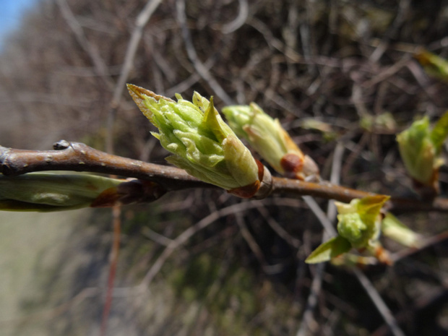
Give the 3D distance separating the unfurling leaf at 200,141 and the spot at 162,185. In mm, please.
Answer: around 11 mm
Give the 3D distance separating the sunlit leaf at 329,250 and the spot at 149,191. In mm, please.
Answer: around 29 mm
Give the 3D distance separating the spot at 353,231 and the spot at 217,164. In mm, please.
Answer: around 25 mm
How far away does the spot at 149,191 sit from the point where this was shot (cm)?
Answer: around 5.1 cm
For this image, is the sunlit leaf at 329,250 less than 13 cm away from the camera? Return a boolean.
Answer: true
